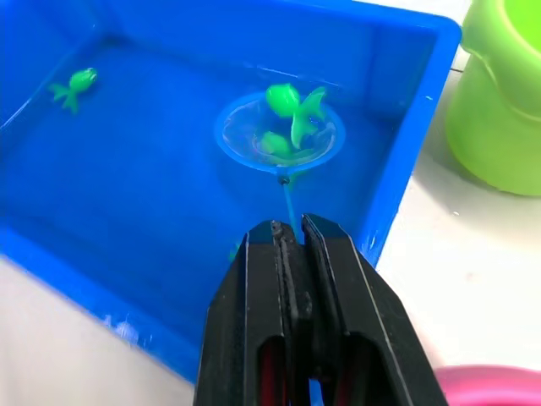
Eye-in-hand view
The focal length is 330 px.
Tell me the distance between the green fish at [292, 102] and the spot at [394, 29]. Just about 6.2 centimetres.
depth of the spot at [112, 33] 27.1 centimetres, roughly.
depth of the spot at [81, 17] Approximately 25.5 centimetres.
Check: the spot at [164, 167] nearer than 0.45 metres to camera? yes
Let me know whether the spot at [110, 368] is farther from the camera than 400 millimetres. no
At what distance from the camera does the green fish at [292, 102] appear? That's 18.1 centimetres.
